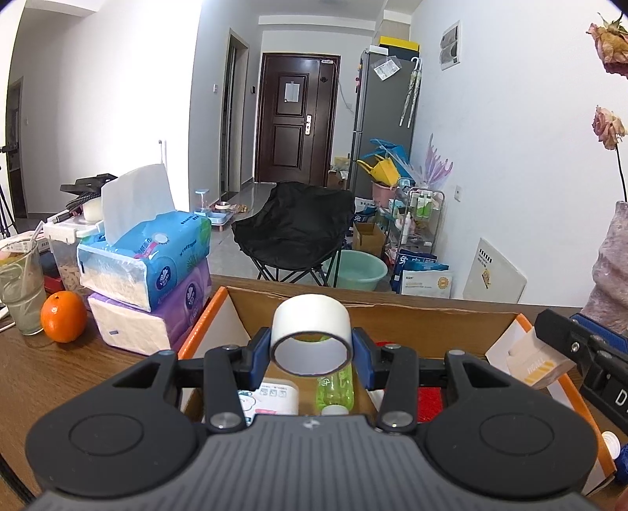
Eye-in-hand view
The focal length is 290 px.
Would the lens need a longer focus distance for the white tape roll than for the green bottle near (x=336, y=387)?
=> no
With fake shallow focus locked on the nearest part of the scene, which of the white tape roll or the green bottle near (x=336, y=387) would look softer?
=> the green bottle
